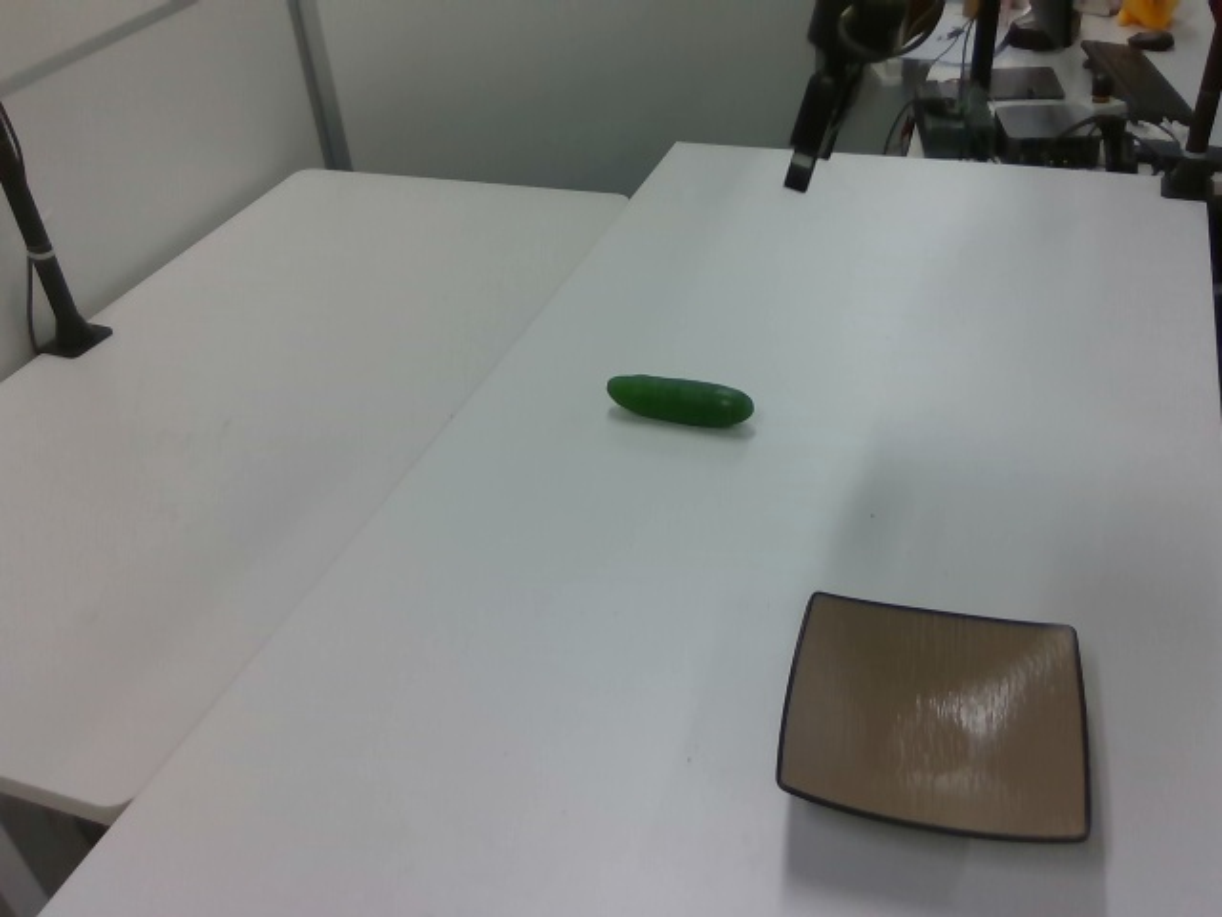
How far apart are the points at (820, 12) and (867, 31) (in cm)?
4.6
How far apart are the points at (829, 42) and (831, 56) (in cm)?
1.1
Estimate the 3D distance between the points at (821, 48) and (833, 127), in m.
0.07
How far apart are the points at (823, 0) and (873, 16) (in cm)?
4.6
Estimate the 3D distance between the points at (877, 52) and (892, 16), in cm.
3.1
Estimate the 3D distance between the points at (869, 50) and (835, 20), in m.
0.04
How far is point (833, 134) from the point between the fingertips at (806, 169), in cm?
5.0
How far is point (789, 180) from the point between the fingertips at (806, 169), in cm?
5.6
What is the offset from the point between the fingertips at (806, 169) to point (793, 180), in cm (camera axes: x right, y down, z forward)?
-2.0, 2.2, -4.8
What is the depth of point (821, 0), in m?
0.98
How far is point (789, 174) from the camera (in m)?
1.03
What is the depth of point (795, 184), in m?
1.03
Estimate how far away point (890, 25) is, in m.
0.97
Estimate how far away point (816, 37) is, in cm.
98.8
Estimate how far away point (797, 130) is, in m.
0.99
